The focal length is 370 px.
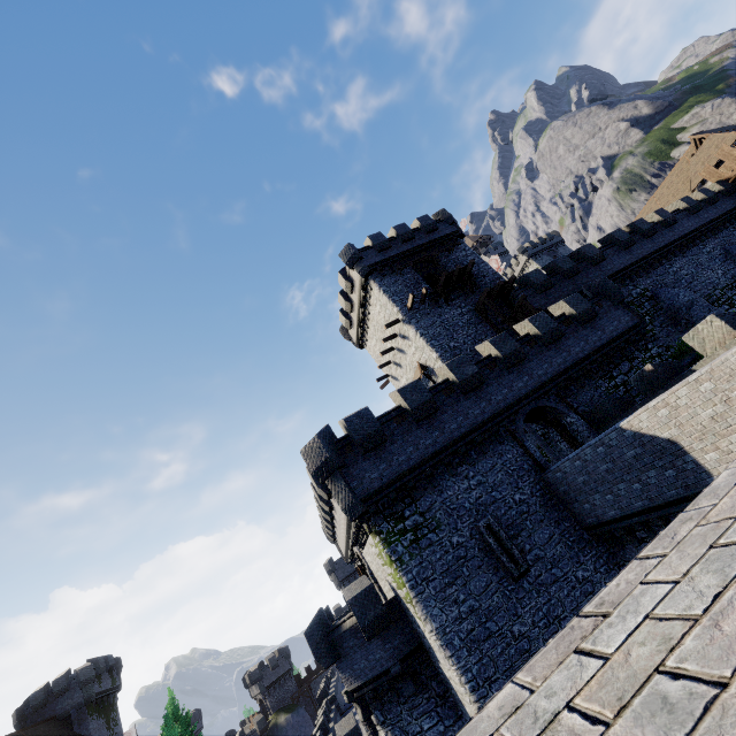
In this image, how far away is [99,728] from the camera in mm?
41344

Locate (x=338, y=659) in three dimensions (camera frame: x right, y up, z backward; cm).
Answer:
(-139, -1381, -1744)

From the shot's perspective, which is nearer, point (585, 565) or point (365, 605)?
point (585, 565)

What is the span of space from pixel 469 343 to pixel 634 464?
1548 cm

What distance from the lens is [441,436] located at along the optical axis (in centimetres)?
1723

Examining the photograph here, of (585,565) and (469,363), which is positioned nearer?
(585,565)

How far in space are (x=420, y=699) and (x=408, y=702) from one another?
53 centimetres

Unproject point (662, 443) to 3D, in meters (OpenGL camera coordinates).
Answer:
(8.76, -2.24, -10.93)

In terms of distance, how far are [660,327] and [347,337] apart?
2609 cm

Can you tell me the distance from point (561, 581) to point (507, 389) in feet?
28.0

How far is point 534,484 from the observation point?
1675cm

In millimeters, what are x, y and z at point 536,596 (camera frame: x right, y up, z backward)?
(6581, -8917, -14375)

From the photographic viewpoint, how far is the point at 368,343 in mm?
36344

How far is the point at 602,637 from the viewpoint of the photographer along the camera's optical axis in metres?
1.21

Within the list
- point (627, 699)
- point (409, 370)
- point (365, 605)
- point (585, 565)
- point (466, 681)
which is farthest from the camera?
point (409, 370)

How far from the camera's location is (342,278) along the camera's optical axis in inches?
1271

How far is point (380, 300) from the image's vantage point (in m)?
30.0

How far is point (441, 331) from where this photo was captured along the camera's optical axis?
27.1 metres

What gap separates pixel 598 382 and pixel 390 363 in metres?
17.1

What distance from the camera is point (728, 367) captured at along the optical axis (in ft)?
28.5

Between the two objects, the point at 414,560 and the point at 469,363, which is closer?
the point at 414,560

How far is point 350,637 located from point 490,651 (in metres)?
6.99

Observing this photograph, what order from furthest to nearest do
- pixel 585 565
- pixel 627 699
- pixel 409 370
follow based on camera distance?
pixel 409 370, pixel 585 565, pixel 627 699
